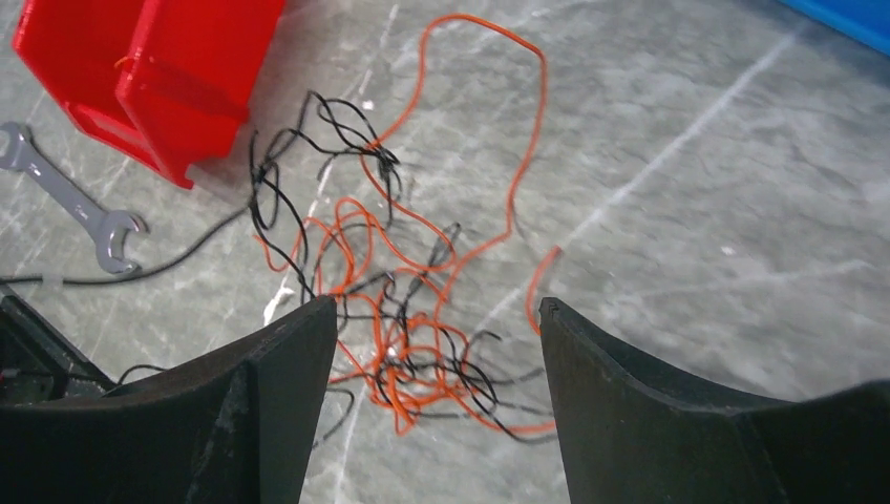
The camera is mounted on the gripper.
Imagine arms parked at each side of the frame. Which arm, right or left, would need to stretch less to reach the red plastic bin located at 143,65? left
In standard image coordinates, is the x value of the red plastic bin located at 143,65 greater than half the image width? no
